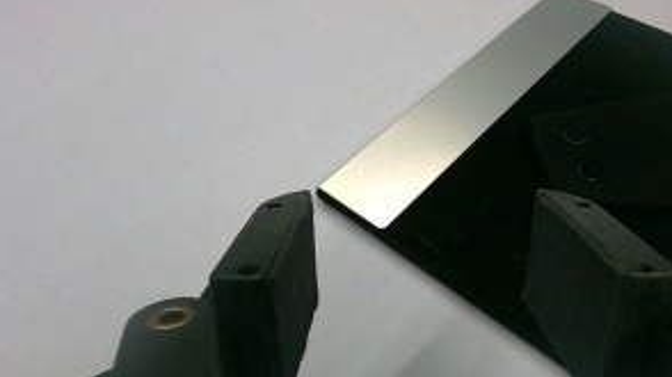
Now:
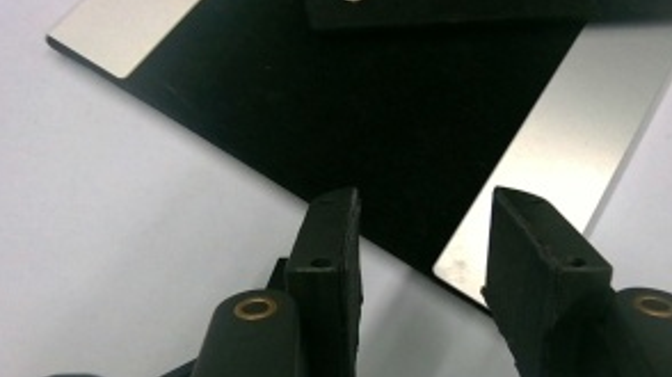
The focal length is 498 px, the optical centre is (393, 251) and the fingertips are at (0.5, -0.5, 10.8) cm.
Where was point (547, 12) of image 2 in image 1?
out of view
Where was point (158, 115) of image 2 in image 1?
[412, 265]
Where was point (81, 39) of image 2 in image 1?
[346, 192]
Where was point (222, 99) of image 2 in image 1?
[472, 255]
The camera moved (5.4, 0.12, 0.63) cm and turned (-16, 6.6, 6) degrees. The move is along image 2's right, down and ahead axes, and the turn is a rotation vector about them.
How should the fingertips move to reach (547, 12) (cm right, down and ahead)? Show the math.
In image 1: out of view, so can't triangulate
Estimated depth ≈ 15.9 cm
Right of the camera = (x − centre x) × depth ÷ focal length = (547 − 393) × 15.9 ÷ 498 = 4.9 cm
Down from the camera = (y − centre y) × depth ÷ focal length = (12 − 251) × 15.9 ÷ 498 = -7.6 cm
From the fingertips = (right, down, depth) − fingertips = (4.9, -7.6, 15.9) − (0.5, -0.5, 10.8) = (4.4, -7.1, 5.1) cm
Would the fingertips close on that exact spot? no
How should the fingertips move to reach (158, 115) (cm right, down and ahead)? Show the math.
In image 1: (412, 265)
Lens distortion: small
With the camera's turn undone = (412, 265) rotated by (16, -6.6, -6) degrees = (348, 124)
Parallax in x = 348 − 158 = 190 px
Pixels from centre = 348 − 393 = -45 px
Depth = (focal length × move right − pixels from centre × move ahead) ÷ parallax = (498 × 5.4 − (-45) × 0.63) ÷ 190 = (2689.2 − (-28.35)) ÷ 190 = 2717.55 ÷ 190 = 14.3 cm
Right of the camera = (x − centre x) × depth ÷ focal length = (158 − 393) × 14.3 ÷ 498 = -6.7 cm
Down from the camera = (y − centre y) × depth ÷ focal length = (115 − 251) × 14.3 ÷ 498 = -3.9 cm
From the fingertips = (right, down, depth) − fingertips = (-6.7, -3.9, 14.3) − (0.5, -0.5, 10.8) = (-7.2, -3.4, 3.5) cm
Would the fingertips close on that exact spot? no
